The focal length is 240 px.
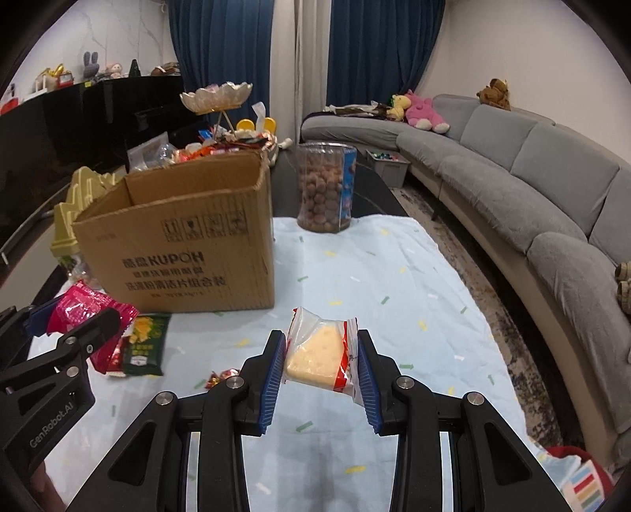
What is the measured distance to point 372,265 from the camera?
0.348 metres

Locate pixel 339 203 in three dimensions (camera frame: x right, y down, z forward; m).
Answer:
(0.033, -0.110, 0.381)

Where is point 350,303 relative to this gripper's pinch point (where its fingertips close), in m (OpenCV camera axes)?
(0.037, 0.003, 0.165)

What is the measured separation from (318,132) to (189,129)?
3.891 ft

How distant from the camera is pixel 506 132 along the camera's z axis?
110.2cm

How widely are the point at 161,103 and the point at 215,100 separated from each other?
2.153 m

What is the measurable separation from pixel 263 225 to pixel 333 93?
2608mm

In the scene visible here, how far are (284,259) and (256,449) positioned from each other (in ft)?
0.843

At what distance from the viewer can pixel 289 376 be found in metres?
0.109

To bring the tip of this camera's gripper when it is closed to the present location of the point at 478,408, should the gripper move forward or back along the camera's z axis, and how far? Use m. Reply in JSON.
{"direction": "back", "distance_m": 0.076}

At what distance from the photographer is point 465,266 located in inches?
39.08

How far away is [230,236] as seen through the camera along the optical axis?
208mm

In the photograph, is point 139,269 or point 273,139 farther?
point 273,139

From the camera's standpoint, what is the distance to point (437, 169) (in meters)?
1.118

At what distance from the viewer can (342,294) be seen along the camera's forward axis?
30.5 cm

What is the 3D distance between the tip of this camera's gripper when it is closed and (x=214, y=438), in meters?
0.087

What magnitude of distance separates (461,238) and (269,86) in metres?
2.232

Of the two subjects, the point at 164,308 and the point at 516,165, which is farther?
the point at 516,165

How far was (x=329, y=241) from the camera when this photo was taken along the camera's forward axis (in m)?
0.386

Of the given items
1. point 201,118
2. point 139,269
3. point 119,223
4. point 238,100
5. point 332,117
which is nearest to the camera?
point 119,223

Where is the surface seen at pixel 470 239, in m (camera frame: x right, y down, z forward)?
(0.843, -0.176, 1.164)

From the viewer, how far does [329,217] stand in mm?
393

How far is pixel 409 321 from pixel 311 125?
1831 mm

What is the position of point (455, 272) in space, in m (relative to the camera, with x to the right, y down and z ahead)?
(0.216, 0.002, 0.344)

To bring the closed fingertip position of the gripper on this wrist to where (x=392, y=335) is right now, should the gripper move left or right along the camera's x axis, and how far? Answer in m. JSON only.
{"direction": "right", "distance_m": 0.082}

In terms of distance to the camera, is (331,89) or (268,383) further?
(331,89)

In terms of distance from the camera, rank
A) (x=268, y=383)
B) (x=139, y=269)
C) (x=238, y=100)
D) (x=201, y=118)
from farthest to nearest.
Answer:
(x=201, y=118) → (x=238, y=100) → (x=139, y=269) → (x=268, y=383)
